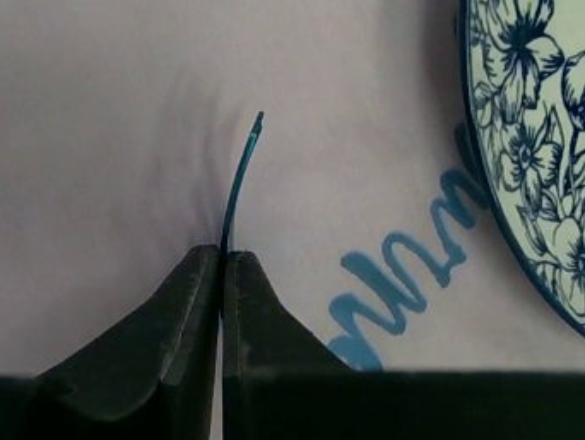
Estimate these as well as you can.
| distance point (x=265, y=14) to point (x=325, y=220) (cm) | 5.3 |
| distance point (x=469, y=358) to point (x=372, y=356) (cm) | 3.1 |
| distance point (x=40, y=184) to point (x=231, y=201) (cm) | 4.5 |
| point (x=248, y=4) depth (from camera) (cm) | 15.4 |
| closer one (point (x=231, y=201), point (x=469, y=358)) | point (x=231, y=201) |
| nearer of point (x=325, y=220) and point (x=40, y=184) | point (x=40, y=184) |
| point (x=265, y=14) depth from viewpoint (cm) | 15.5 |
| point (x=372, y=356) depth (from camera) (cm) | 18.5 |
